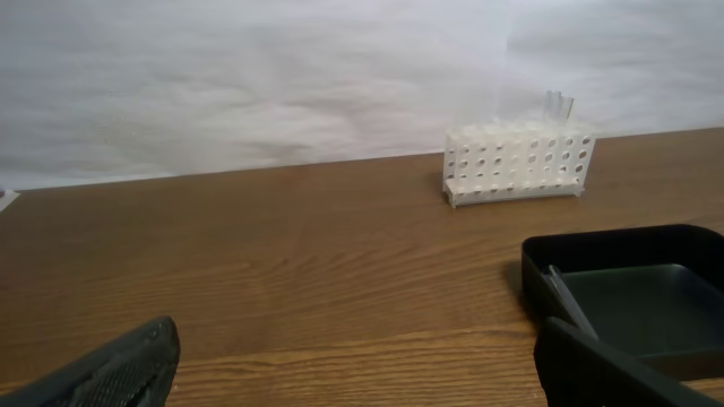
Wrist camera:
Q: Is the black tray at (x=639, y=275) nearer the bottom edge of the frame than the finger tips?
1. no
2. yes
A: 1
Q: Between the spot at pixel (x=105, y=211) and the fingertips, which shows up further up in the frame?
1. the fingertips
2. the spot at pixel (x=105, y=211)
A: 2
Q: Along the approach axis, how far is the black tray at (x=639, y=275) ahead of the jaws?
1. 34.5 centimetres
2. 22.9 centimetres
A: 2
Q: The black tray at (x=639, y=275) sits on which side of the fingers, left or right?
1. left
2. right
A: 2
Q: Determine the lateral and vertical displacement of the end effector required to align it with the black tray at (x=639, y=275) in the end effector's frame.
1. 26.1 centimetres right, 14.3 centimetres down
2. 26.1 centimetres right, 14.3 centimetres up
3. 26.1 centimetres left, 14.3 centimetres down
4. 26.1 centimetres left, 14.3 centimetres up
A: 1
